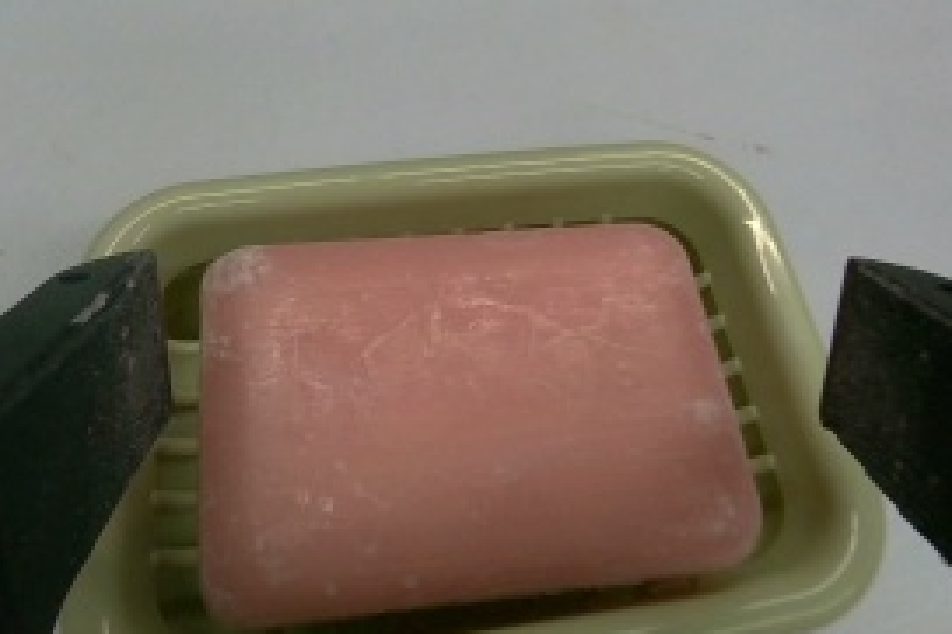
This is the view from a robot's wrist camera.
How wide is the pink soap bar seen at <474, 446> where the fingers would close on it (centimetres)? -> 5.0
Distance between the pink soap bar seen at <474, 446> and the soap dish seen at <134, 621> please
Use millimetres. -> 52
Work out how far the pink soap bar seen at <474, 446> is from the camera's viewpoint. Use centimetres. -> 10.2
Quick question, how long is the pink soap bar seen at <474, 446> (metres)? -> 0.073
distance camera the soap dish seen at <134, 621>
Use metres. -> 0.103
